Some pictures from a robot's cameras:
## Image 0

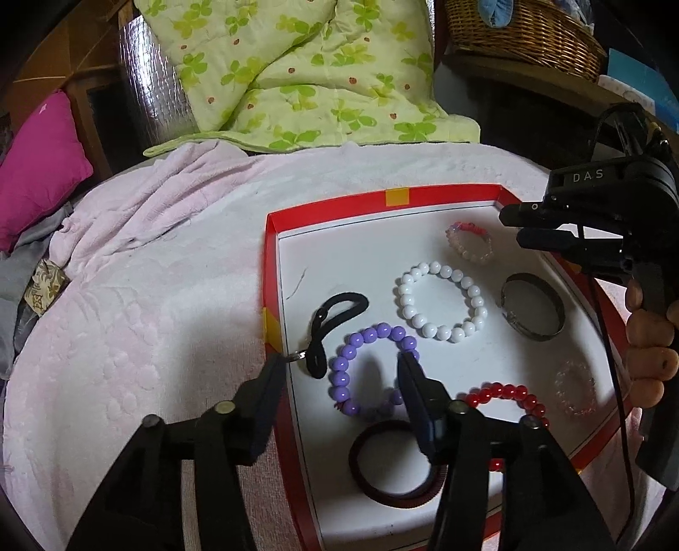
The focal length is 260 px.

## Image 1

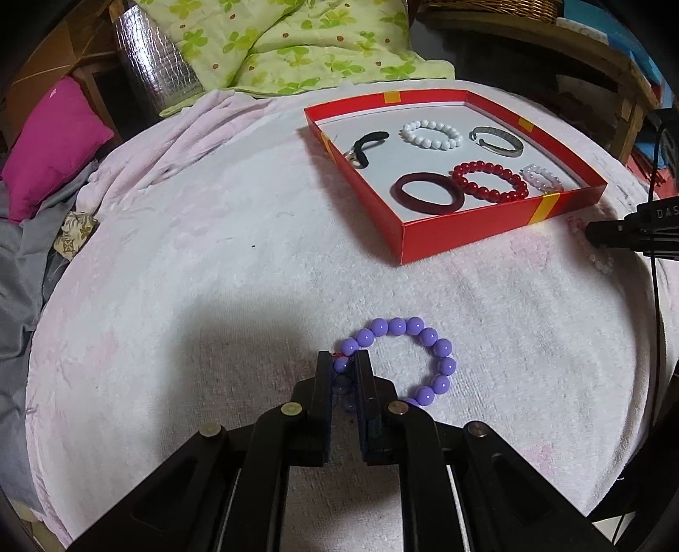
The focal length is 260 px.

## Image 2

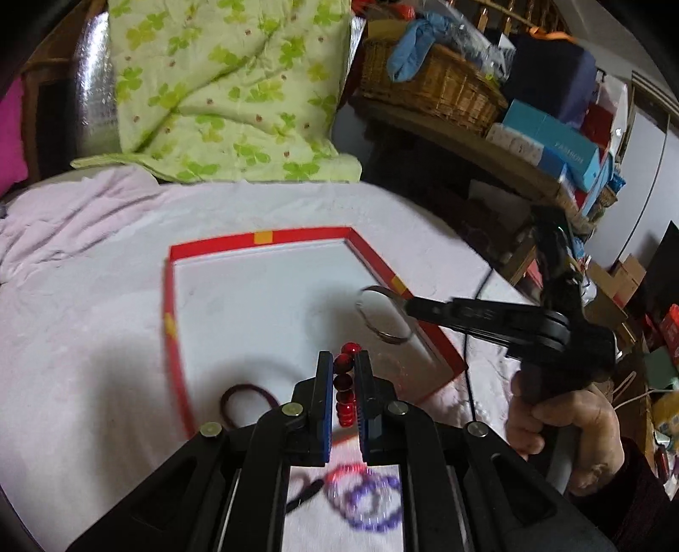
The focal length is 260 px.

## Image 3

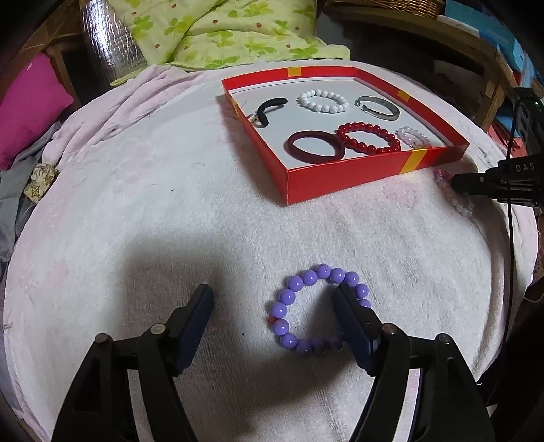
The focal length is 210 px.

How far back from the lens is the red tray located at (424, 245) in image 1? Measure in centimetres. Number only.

14.0

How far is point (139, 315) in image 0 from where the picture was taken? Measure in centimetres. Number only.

19.5

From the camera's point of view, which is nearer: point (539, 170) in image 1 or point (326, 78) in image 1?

point (539, 170) in image 1

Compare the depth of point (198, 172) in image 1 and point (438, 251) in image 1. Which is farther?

point (198, 172) in image 1

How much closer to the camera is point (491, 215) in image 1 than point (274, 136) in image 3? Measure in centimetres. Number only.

5.7

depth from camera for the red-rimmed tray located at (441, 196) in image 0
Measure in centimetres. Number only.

24.7

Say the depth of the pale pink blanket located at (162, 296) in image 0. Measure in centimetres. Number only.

21.1

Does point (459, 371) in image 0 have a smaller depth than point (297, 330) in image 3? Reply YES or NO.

NO.

